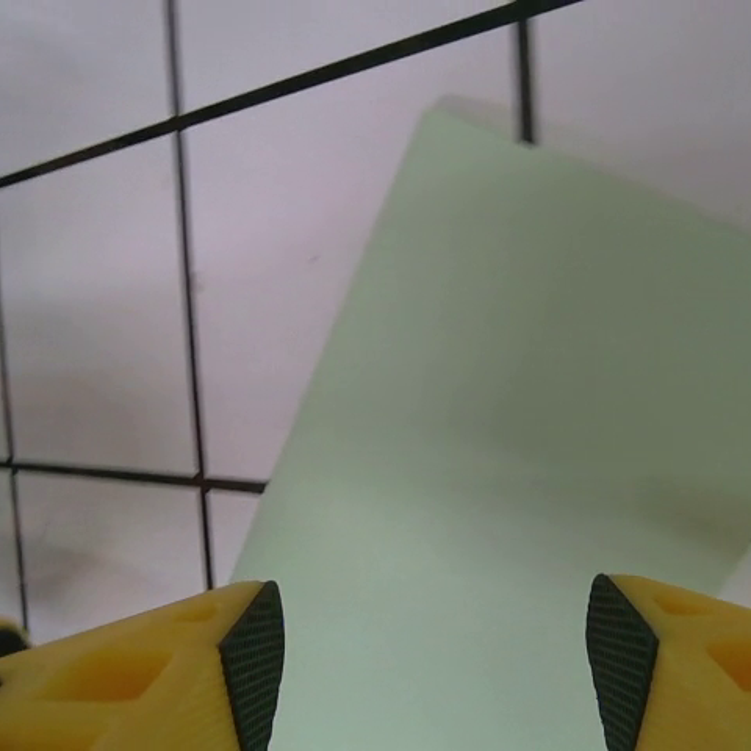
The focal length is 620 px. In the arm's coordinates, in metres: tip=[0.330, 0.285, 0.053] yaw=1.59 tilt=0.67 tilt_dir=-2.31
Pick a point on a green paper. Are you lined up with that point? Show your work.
Green paper: pixel (576, 382)
Spot straight below the gripper: (531, 543)
Gap right in the picture ≈ 0.011 m
Gap up in the picture ≈ 0.033 m
Picture right, in the arm's axes = (cos(yaw), sin(yaw)) = (cos(1.59), sin(1.59)) = (-0.019, 1.000)
Picture up, in the arm's axes = (-sin(yaw), cos(yaw)) = (-1.000, -0.019)
Move = gap right × picture right + gap up × picture up = 0.011 × (-0.019, 1.000) + 0.033 × (-1.000, -0.019) = (-0.033, 0.010) m
Goal = tip + move = (0.330, 0.285) + (-0.033, 0.010) = (0.297, 0.295) m
Distance to move = √((-0.033)² + 0.010²) = 0.034 m
Lined up (within 0.02 m)? 0.034 ≥ 0.02, so no
